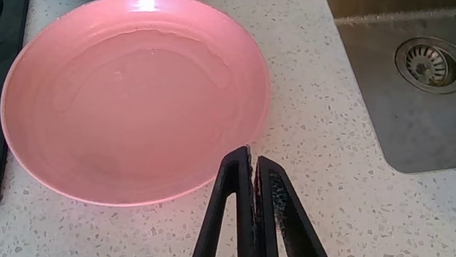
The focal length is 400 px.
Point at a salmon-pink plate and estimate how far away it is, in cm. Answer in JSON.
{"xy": [133, 95], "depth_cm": 33.5}
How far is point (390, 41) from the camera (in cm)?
62.2
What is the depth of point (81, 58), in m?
0.351
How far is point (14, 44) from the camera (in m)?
0.360
